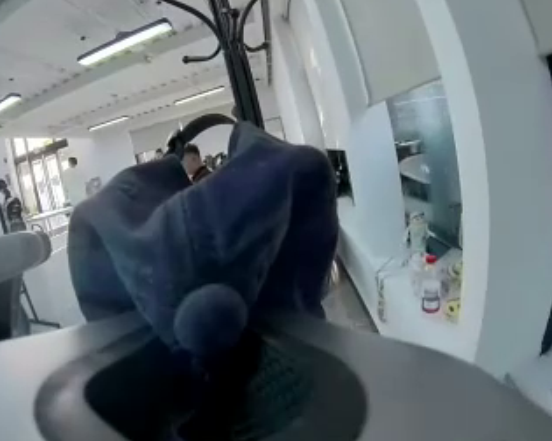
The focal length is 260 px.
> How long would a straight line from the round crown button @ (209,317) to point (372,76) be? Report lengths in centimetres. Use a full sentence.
Taking depth into account, the round crown button @ (209,317) and point (372,76) are 132 cm apart.
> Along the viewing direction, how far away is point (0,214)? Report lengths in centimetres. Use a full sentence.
From the viewpoint of this photo, point (0,214) is 140 cm away.
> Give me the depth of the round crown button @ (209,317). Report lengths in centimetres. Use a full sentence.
The scene depth at the round crown button @ (209,317) is 7 cm.
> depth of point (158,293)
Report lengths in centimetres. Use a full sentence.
Measured from the camera, point (158,293) is 7 cm away.
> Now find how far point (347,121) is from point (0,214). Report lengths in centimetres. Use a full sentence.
Measured in 3D, the distance from point (0,214) to point (347,121) is 257 cm.
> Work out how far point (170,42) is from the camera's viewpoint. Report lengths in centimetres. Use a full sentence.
The range from the camera to point (170,42) is 283 cm.
